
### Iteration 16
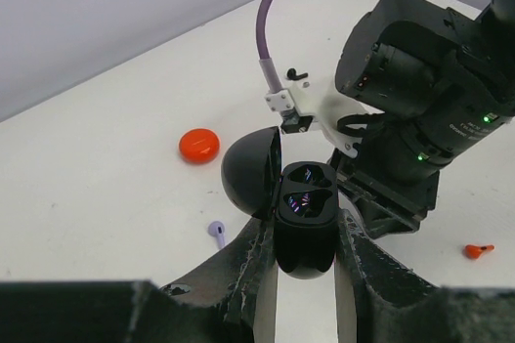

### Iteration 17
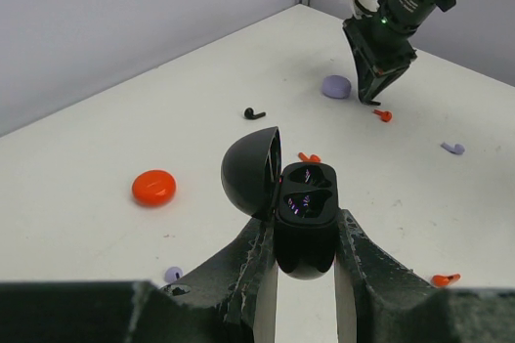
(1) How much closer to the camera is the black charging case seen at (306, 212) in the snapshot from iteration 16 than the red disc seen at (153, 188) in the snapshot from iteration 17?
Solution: 12.4 inches
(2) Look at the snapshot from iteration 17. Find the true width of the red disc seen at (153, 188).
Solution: about 2.0 inches
